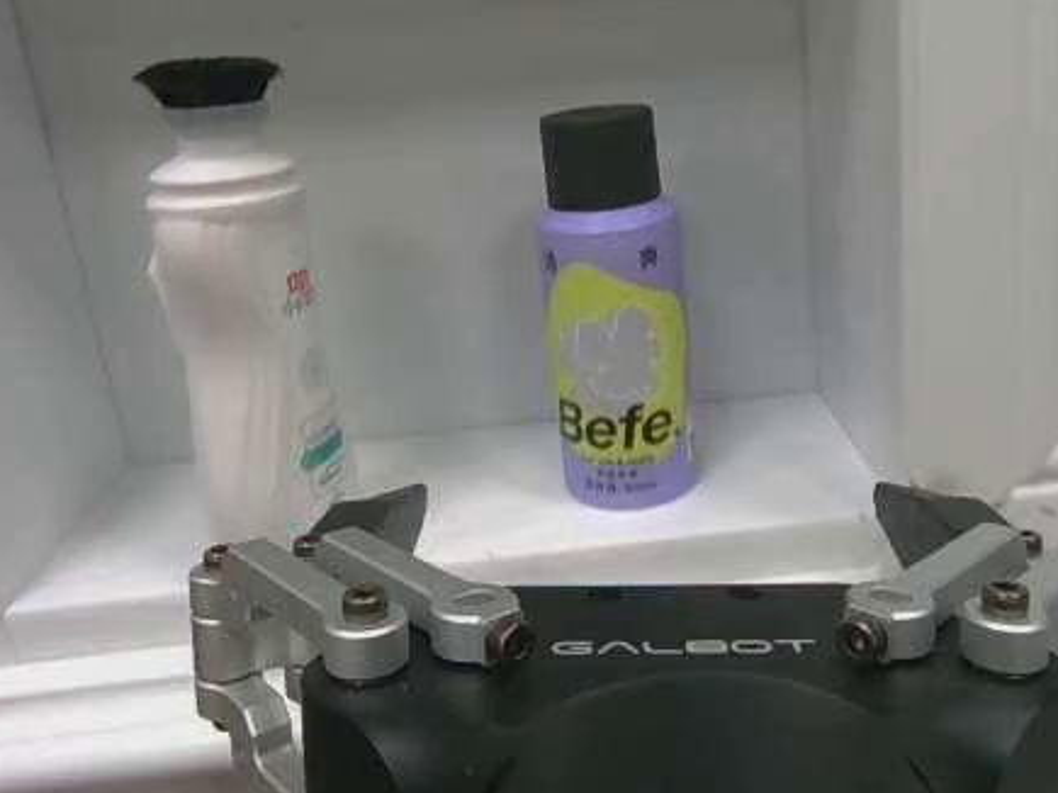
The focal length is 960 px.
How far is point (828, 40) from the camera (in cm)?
30.4
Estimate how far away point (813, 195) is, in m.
0.344
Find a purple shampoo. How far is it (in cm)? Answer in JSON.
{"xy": [616, 310], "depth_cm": 28.2}
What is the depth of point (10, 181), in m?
0.306
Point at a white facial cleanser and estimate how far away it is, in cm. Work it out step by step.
Position in the image: (246, 297)
Edge pixels: (163, 312), (316, 285)
Size in pixels = sqrt((316 - 163)^2 + (312 - 285)^2) = 155 px
Physical size ≈ 4.0 cm
Distance = focal length * physical size / size in pixels = 960 * 4.0 / 155 = 24.8 cm
